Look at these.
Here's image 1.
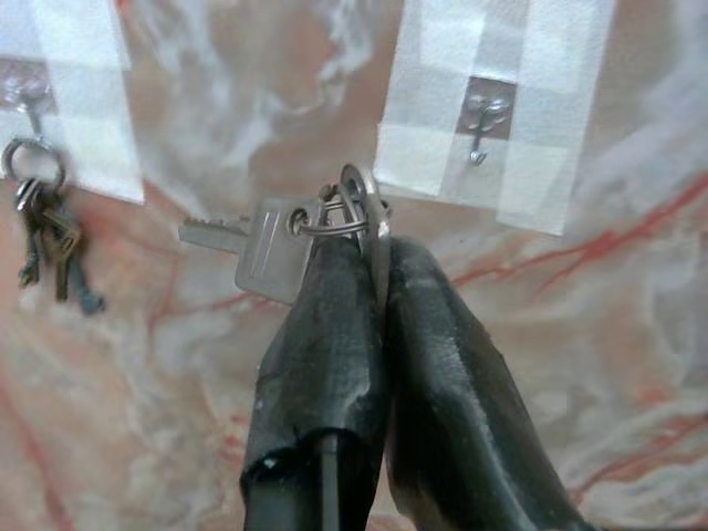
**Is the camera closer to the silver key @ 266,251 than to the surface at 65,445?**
Yes

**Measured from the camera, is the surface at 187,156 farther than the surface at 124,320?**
No

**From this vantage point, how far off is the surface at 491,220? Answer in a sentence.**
It's about 230 millimeters away.

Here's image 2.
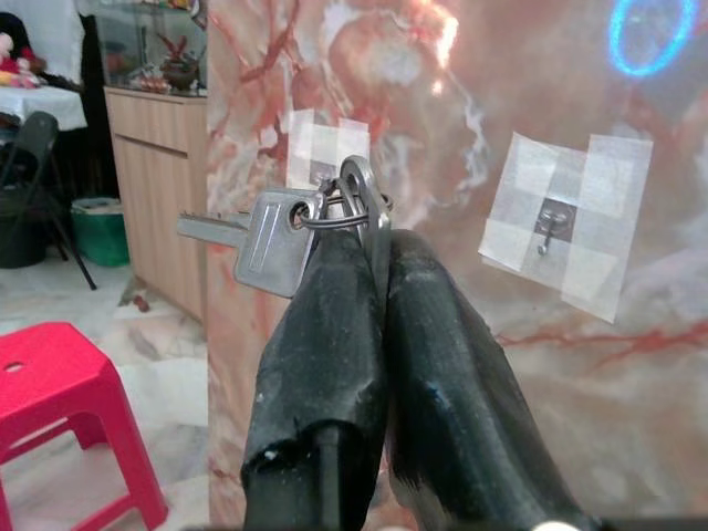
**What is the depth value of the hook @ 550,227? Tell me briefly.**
Looks like 296 millimeters.

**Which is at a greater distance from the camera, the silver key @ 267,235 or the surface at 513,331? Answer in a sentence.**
The surface at 513,331 is the more distant one.

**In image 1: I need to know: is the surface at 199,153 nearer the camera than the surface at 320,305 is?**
No

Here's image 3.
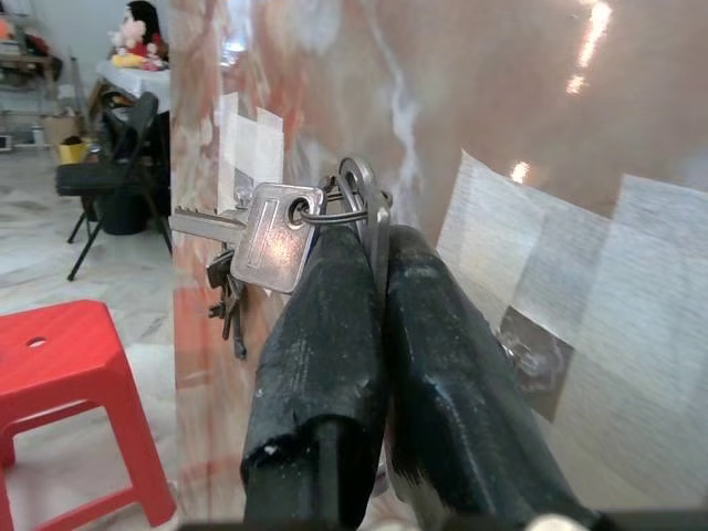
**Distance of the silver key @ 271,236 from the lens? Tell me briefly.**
Approximately 109 millimeters.

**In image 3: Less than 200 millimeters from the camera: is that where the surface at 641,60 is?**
Yes

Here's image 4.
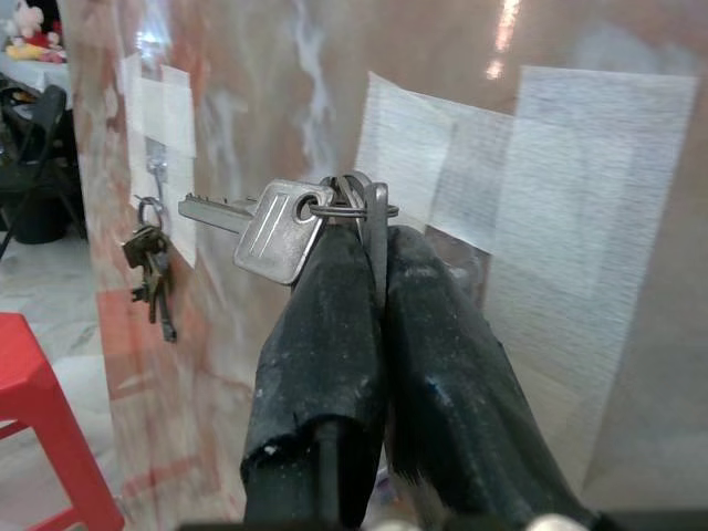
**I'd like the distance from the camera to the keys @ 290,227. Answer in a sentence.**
Its depth is about 107 millimeters.

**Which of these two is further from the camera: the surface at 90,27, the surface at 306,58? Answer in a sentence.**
I'd go with the surface at 90,27.

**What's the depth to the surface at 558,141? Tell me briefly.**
Close to 99 millimeters.

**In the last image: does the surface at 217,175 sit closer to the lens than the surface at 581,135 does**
No

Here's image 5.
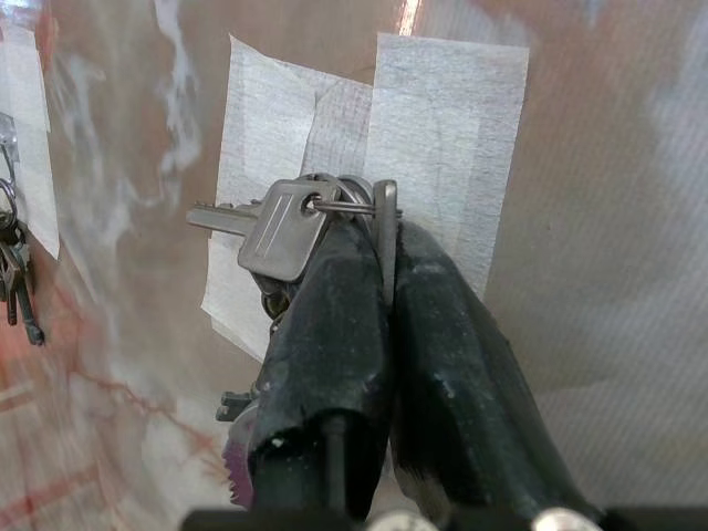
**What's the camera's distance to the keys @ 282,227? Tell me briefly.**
Looks like 114 millimeters.

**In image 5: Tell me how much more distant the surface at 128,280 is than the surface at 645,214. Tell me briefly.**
110 millimeters more distance.

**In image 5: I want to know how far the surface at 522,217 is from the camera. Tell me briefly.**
Close to 89 millimeters.

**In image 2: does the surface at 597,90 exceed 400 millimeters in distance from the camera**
No

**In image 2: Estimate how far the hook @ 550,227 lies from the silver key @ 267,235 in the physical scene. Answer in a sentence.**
The distance is about 241 millimeters.

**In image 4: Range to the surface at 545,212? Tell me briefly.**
104 millimeters or so.

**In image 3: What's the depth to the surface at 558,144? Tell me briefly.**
Close to 113 millimeters.

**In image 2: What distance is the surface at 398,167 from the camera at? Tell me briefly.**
About 369 millimeters from the camera.

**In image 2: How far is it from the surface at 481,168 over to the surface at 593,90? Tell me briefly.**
About 84 millimeters.

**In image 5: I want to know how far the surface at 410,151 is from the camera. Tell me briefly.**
Roughly 102 millimeters.

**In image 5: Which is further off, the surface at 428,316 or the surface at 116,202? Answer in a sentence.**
It would be the surface at 116,202.

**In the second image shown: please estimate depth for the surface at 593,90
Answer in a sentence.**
The camera is 269 millimeters from the surface at 593,90.

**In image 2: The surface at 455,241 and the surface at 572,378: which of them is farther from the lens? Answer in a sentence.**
That would be the surface at 455,241.

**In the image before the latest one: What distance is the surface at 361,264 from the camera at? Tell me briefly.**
78 millimeters, roughly.

